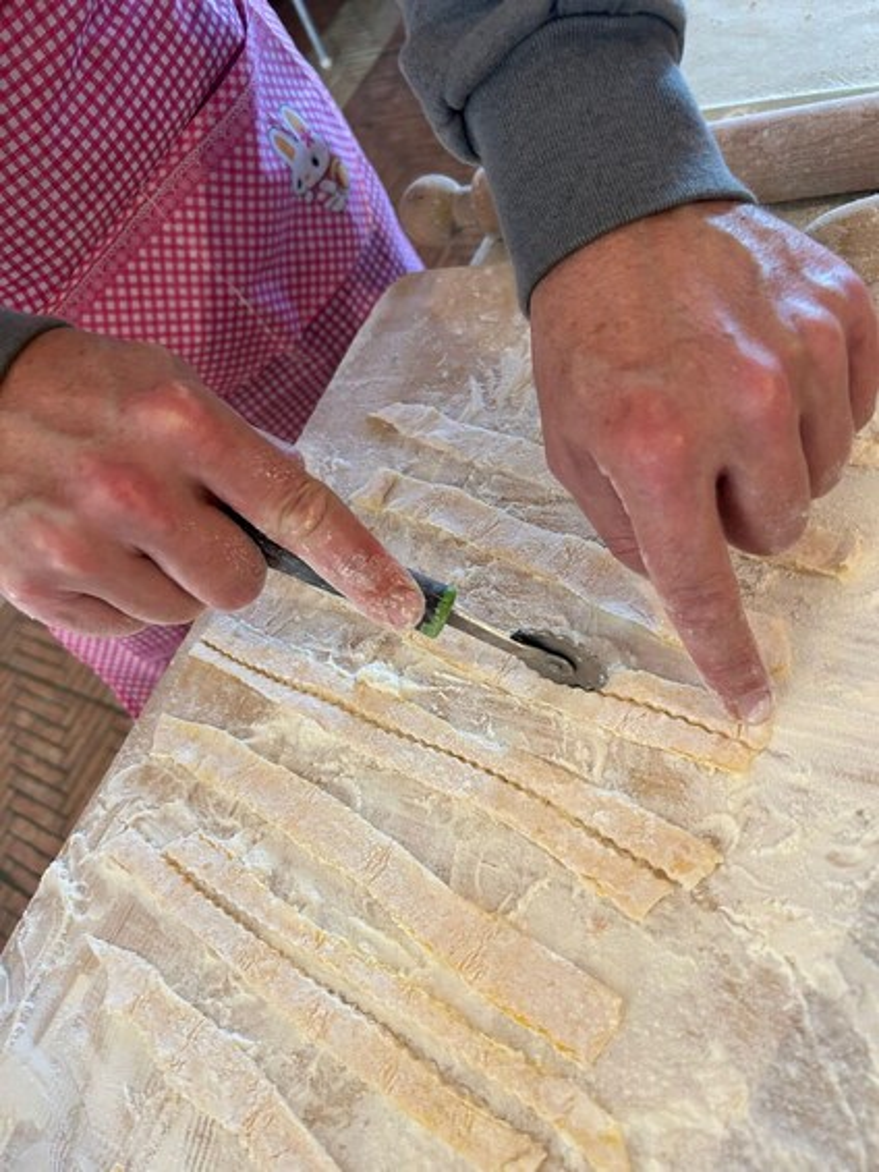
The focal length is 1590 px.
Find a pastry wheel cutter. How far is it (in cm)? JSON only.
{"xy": [446, 612], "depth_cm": 54.8}
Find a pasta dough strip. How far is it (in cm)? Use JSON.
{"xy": [492, 760], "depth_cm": 55.8}
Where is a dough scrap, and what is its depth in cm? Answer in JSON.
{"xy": [407, 893], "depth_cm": 54.5}
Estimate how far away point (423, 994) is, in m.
0.526
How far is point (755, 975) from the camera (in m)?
0.493
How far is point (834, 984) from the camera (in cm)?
48.3
